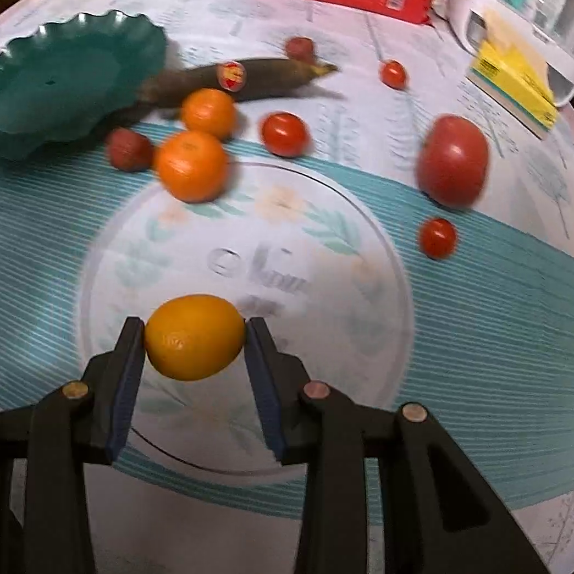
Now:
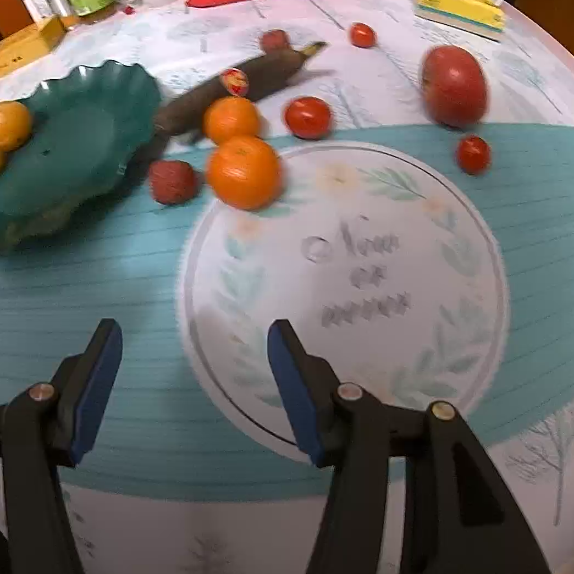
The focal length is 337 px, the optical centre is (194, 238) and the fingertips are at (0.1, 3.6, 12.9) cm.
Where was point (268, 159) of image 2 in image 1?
[215, 161]
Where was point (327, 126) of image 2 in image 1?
[300, 150]
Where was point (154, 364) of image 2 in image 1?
[47, 301]
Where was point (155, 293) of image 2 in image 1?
[72, 242]
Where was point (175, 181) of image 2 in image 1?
[127, 151]
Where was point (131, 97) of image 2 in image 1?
[140, 57]
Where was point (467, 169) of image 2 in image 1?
[423, 248]
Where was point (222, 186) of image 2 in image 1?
[164, 171]
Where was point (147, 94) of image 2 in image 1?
[152, 60]
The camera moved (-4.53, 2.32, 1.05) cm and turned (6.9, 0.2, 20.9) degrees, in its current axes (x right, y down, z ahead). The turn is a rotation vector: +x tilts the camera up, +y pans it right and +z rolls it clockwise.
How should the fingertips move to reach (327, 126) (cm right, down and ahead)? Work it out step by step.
Same point in image 1: (300, 150)
Lens distortion: too large to triangulate
Estimated depth ≈ 21.2 cm
Right of the camera ≈ 9.3 cm
Down from the camera ≈ -7.8 cm
From the fingertips = (right, down, depth) - fingertips = (9.3, -7.8, 21.2) - (0.1, 3.6, 12.9) = (9.2, -11.4, 8.3) cm
Between the fingers? no
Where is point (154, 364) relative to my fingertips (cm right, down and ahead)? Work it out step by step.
Same point in image 1: (47, 301)
Lens distortion: too large to triangulate
Estimated depth ≈ 17.1 cm
Right of the camera ≈ -2.1 cm
Down from the camera ≈ 6.7 cm
From the fingertips = (right, down, depth) - fingertips = (-2.1, 6.7, 17.1) - (0.1, 3.6, 12.9) = (-2.2, 3.1, 4.2) cm
Between the fingers? no
